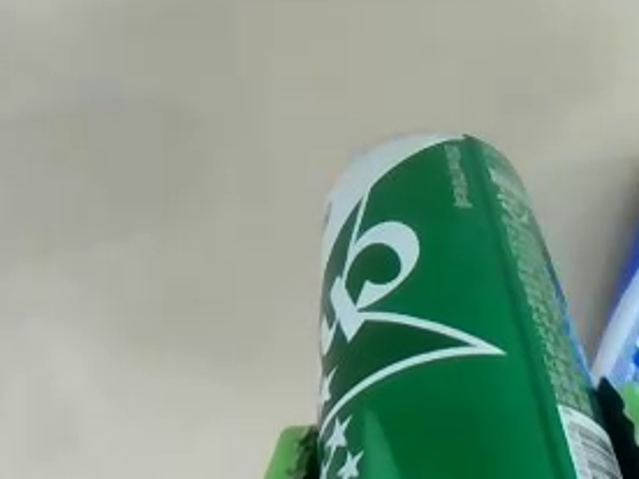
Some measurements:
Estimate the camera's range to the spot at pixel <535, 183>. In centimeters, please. The depth is 29.5 cm.
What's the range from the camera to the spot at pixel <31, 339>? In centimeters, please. Close to 32.3 cm.
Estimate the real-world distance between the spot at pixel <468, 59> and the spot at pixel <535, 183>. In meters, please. Roughly 0.055 m in a straight line.
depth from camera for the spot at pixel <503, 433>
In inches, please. Estimated at 4.3 in.
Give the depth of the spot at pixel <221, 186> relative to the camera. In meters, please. Roughly 0.292 m.
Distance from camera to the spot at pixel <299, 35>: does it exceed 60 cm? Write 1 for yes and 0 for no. 0
